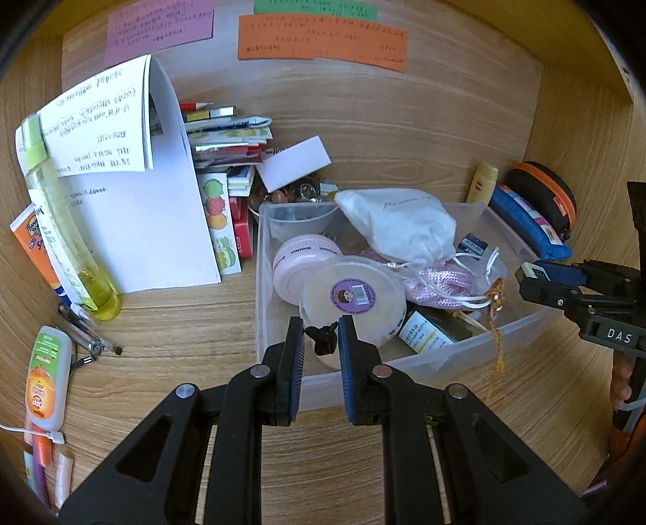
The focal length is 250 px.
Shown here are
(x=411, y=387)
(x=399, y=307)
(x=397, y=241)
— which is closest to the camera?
(x=411, y=387)

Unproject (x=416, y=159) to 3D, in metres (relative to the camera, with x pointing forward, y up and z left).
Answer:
(0.332, 0.153, -0.139)

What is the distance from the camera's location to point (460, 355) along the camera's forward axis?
0.127 metres

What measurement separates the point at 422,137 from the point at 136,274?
0.405 metres

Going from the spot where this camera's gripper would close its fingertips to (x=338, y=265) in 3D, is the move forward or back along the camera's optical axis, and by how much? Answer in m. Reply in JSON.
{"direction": "forward", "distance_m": 0.040}

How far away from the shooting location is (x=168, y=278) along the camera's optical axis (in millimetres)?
221

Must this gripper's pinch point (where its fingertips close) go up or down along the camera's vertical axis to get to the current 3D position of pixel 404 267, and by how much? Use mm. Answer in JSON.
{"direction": "up", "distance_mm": 30}

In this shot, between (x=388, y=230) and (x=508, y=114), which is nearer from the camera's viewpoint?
(x=388, y=230)

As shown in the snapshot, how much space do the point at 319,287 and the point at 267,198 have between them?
13.3cm

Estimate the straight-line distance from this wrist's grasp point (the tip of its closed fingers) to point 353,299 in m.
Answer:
0.031

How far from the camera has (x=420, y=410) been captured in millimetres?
56

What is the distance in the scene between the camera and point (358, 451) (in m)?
0.131

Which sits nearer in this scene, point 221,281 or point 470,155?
point 221,281

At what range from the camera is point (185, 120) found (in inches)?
7.45

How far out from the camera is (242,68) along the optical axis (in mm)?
207

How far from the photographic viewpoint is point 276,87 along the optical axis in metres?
0.233

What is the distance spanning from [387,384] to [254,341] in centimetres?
14.9

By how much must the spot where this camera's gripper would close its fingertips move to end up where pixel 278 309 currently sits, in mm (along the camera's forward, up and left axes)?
(88, -9, 40)

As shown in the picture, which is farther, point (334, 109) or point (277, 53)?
point (334, 109)

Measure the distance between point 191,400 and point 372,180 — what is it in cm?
34.3

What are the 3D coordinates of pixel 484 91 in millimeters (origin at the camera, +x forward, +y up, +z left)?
(263, 272, -258)

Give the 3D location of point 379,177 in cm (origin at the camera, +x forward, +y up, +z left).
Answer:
(34.1, 12.3, -8.2)

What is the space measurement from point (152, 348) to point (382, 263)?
8.28 inches

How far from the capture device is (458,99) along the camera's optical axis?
10.73 inches

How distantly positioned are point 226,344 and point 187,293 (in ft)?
0.254

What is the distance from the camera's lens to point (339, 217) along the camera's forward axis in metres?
0.235

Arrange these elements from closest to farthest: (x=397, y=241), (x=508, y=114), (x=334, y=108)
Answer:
1. (x=397, y=241)
2. (x=334, y=108)
3. (x=508, y=114)
